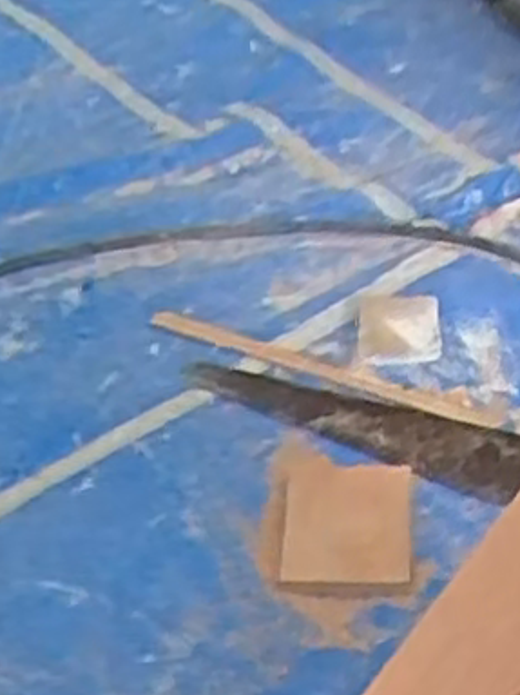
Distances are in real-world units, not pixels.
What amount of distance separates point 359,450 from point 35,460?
0.30 metres

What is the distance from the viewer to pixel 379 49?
1.50 m

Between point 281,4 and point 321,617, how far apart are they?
886mm

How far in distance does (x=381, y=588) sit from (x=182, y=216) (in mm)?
529

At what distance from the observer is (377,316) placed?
1.17 metres

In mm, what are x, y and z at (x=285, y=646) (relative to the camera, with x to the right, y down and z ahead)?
(20, 241, 936)

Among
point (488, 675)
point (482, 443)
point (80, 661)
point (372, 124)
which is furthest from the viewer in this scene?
point (372, 124)

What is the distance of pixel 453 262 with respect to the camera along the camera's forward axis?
1219 millimetres

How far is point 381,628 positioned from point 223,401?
0.964 ft

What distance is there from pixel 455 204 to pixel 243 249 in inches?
9.00

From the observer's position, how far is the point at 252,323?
1204 millimetres

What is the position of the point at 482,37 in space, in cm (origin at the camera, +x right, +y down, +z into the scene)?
(27.2, -37.0, 148.8)

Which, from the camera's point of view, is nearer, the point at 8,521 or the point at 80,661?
the point at 80,661

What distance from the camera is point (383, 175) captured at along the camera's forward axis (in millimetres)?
1329

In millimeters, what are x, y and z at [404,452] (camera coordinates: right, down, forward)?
(130, 94, 1053)

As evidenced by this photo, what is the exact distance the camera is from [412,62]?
148.7 cm

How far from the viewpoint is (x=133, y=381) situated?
1159 millimetres

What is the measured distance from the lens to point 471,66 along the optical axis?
1.46 metres

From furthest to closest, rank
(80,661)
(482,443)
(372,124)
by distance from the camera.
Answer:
(372,124), (482,443), (80,661)

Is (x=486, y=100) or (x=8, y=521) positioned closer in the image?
(x=8, y=521)

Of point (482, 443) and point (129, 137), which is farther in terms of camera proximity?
point (129, 137)

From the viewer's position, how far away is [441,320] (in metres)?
1.17

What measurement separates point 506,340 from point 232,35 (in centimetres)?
60.4
